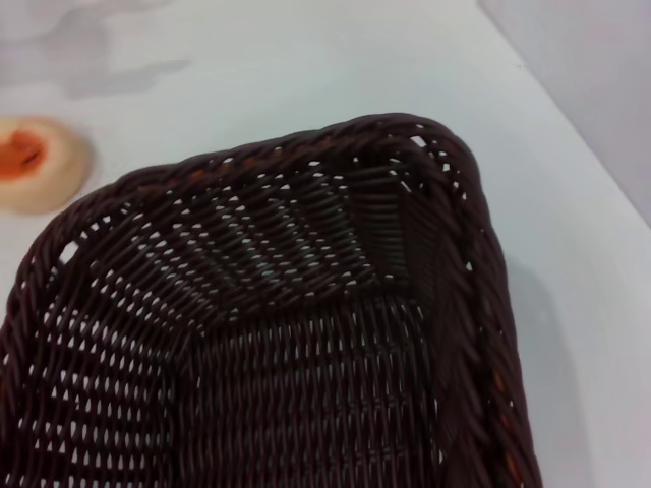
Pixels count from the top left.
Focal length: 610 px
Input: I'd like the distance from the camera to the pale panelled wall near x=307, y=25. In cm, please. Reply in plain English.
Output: There isn't a pale panelled wall in this view.
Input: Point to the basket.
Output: x=306, y=337
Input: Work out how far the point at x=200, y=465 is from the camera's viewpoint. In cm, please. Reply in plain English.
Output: Looks like 34.4 cm.
